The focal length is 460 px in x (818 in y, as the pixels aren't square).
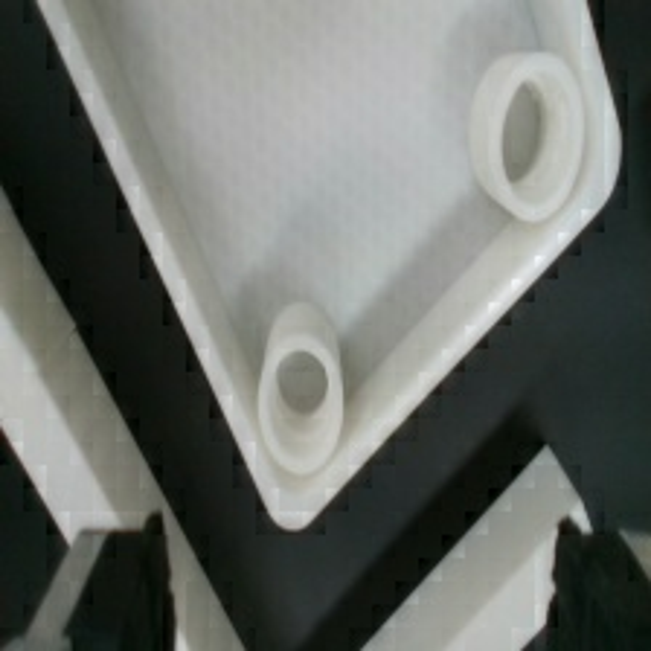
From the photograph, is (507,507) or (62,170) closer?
(62,170)

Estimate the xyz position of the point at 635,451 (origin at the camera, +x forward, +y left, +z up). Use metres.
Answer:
(0.218, -0.144, -0.035)

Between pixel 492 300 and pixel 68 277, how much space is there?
0.568 ft

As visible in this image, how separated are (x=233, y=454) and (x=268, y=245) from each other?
5.7 cm

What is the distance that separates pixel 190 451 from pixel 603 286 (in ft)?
0.62

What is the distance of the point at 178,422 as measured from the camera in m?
0.21

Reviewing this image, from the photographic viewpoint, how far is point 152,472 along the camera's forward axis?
20.9 cm

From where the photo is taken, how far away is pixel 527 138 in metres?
0.19

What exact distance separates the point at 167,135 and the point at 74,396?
69mm

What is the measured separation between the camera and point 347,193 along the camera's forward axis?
0.627 feet

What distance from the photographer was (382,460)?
0.21 meters

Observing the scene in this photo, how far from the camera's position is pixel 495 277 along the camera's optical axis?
18.0cm

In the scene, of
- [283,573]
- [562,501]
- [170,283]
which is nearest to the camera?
[170,283]

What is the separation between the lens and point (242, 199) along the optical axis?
190 millimetres

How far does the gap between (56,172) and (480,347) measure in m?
0.18

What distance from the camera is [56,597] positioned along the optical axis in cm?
7.1

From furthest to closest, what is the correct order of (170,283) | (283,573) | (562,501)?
1. (283,573)
2. (562,501)
3. (170,283)

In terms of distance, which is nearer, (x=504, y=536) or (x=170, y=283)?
(x=170, y=283)

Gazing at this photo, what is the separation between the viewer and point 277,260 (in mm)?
195

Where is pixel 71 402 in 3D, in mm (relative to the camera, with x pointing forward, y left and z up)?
(180, 101, -18)

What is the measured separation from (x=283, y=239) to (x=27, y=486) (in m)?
0.14

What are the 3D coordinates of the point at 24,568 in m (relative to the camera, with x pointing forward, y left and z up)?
(0.217, 0.144, -0.066)

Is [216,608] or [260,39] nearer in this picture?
[260,39]
